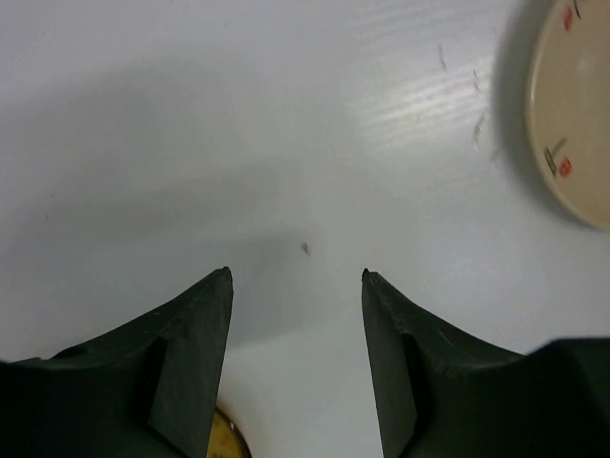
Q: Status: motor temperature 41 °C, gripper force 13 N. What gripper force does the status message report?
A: The reported gripper force is 13 N.
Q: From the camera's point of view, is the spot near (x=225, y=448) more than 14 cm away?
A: Yes.
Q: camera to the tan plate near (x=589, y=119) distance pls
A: About 19.1 cm.
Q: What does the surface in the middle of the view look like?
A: It is a smooth, pale grey or white surface with soft reflections and a few small dark marks.
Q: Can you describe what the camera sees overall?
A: Two black gripper fingers reach in from the bottom over a pale, slightly shiny surface. A cream-coloured dish with small red and dark decorations is partly visible at the upper right, and a bit of something yellow with a dark edge shows near the left finger.
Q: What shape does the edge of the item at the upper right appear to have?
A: Its visible edge is curved, as if it were part of a round shape.
